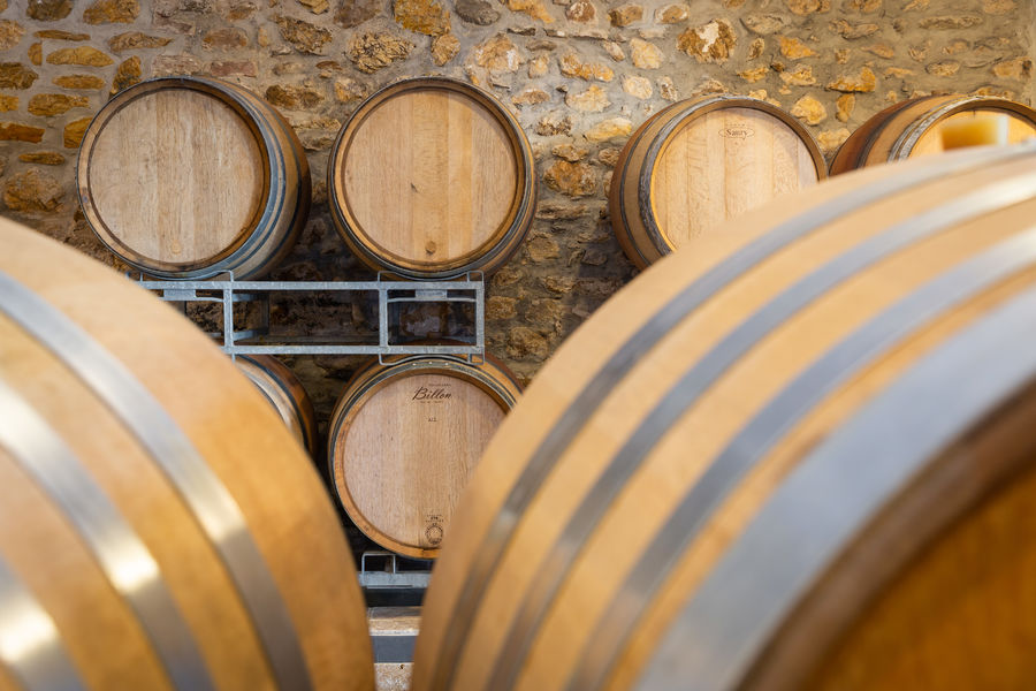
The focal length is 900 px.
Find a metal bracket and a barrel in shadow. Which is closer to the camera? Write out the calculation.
Metal bracket: at (310, 344), depth ≈ 318.3 cm
Barrel in shadow: at (193, 179), depth ≈ 286.6 cm
Comparison: 286.6 < 318.3
Answer: barrel in shadow
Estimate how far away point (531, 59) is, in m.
3.612
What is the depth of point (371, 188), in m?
2.863
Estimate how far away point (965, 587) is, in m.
0.983
